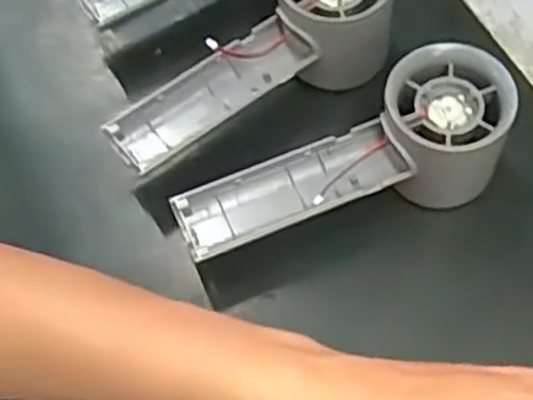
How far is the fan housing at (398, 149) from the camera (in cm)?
36.1
